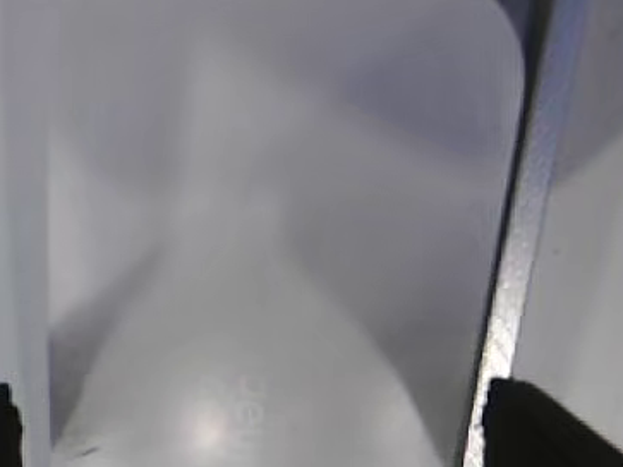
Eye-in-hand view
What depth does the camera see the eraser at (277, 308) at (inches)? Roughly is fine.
5
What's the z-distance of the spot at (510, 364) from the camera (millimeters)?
163
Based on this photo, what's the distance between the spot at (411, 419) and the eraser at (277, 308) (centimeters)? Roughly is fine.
3
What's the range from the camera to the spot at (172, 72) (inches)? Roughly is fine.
4
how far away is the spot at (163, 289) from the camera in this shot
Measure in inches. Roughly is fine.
5
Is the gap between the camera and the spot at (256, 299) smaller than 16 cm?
yep
